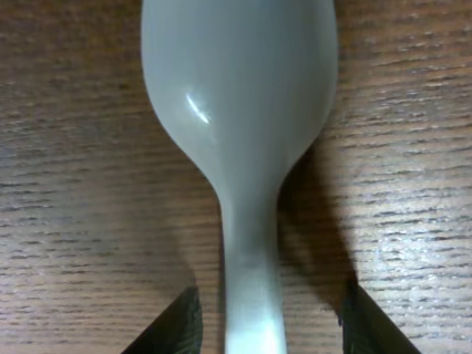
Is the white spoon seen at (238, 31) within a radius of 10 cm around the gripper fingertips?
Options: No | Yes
Yes
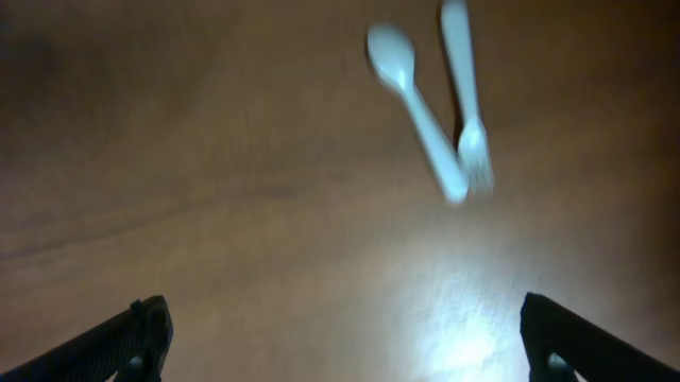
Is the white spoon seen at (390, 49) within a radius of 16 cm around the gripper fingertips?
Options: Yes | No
No
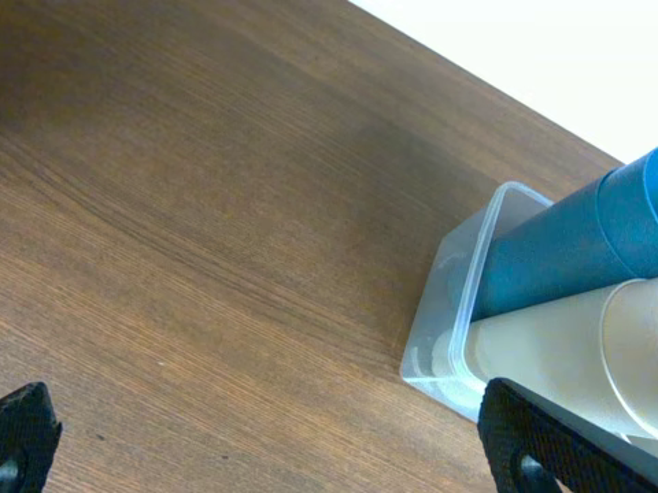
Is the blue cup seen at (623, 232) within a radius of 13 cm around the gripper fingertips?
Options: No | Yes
No
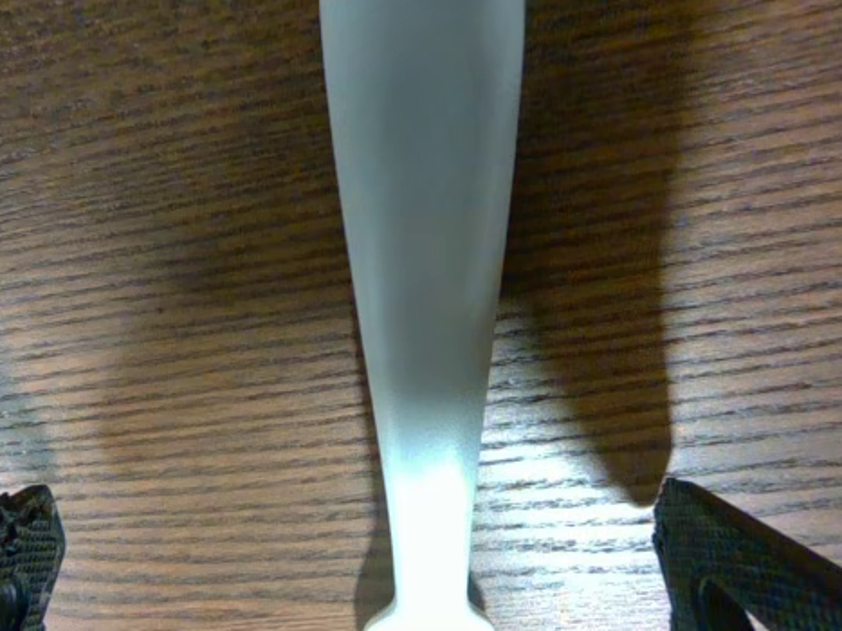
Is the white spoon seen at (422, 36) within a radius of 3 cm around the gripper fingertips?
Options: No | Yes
No
